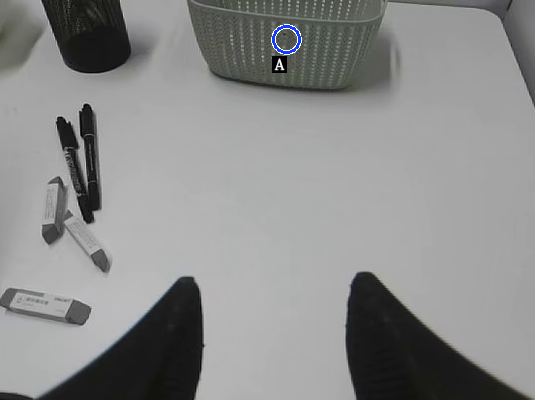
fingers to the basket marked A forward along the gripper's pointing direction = 15.5 inches.
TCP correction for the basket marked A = Right 0.6 inches, up 1.4 inches.
